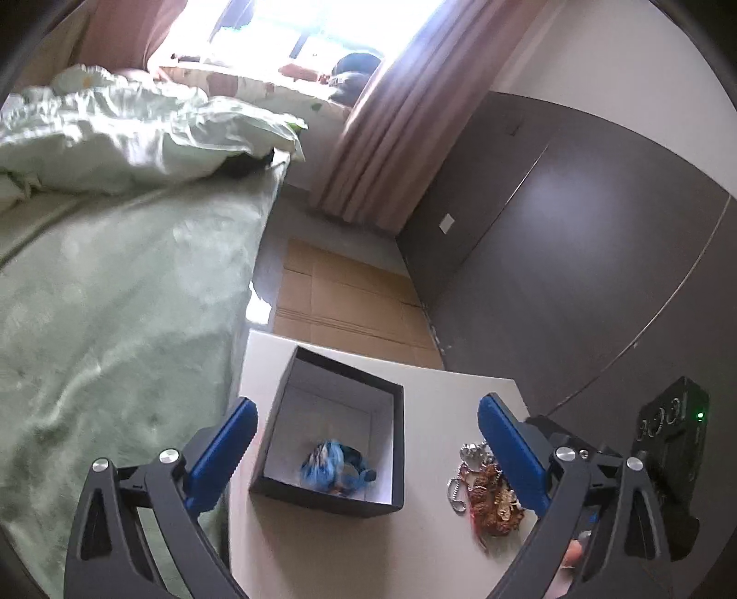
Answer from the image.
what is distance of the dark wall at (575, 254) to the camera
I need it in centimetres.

Around 68.9 centimetres.

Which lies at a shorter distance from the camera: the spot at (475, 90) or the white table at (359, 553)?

The white table at (359, 553).

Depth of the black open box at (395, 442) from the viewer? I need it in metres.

Around 0.216 metres.

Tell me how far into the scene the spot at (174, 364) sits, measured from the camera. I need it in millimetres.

Around 216 millimetres.

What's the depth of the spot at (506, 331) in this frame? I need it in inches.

Around 35.3 inches.

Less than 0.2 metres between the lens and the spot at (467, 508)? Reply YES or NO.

NO.

